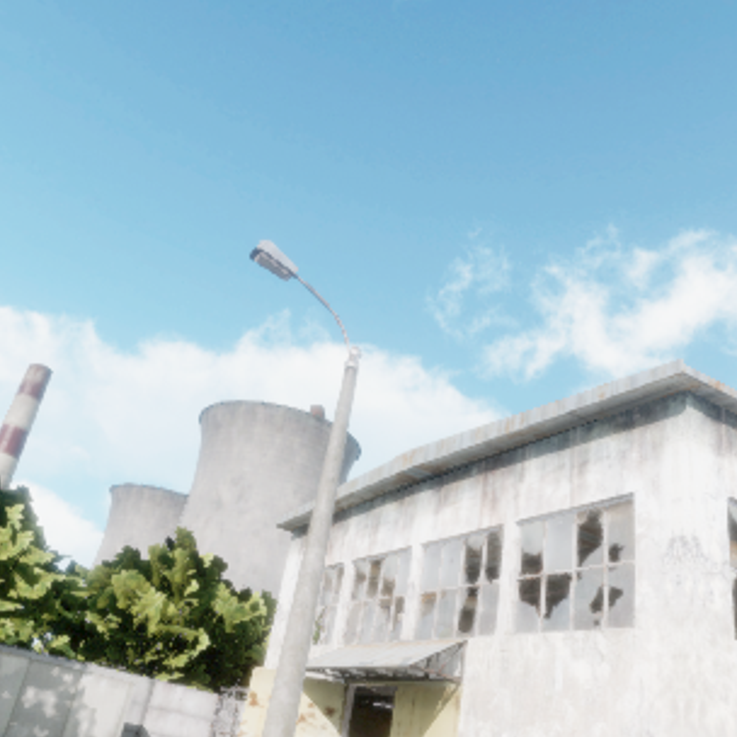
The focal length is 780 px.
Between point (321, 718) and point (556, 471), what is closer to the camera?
point (556, 471)

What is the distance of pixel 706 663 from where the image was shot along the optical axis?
1362 cm

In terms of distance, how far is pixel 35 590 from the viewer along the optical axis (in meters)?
24.6

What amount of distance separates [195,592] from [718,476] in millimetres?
21910

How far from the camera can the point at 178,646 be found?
1247 inches

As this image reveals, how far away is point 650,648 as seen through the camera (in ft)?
47.1

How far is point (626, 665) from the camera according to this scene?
1467cm

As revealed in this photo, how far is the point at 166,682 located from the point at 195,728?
2.12 meters

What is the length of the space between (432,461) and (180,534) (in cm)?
1571

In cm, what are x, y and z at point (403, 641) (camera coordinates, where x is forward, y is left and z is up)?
(2119, -89, -732)

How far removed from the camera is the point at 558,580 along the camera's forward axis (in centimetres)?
3096

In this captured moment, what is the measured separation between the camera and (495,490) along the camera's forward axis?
20073mm

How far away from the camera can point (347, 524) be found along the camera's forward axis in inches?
1052

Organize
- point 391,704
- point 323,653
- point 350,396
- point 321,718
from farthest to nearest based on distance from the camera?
point 391,704, point 323,653, point 321,718, point 350,396

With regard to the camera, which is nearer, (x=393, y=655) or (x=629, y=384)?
(x=629, y=384)

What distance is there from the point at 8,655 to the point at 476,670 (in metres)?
15.9

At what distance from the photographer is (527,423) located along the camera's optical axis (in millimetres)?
18869

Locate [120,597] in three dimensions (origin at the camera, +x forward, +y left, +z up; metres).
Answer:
(30.36, 9.81, -9.00)

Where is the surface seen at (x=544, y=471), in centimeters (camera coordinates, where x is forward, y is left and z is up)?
(1868, -410, -244)

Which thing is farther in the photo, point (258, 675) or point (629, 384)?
point (258, 675)

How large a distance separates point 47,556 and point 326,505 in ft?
51.4

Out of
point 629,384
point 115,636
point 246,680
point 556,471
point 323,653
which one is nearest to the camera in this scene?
point 629,384

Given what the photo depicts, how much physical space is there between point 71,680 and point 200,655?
288 inches
